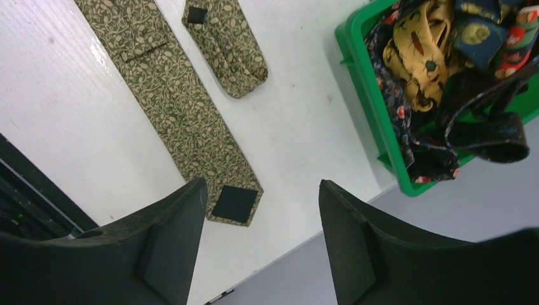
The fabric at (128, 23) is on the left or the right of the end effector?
Easy: left.

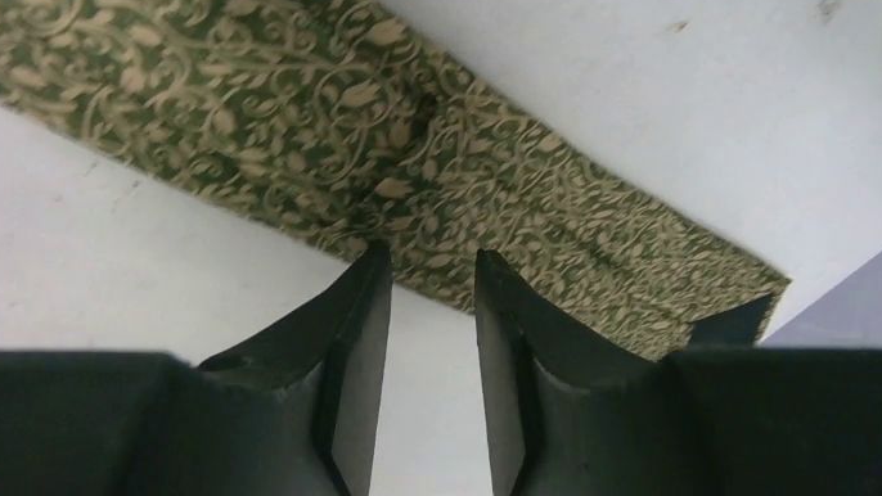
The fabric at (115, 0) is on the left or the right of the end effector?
Easy: left.

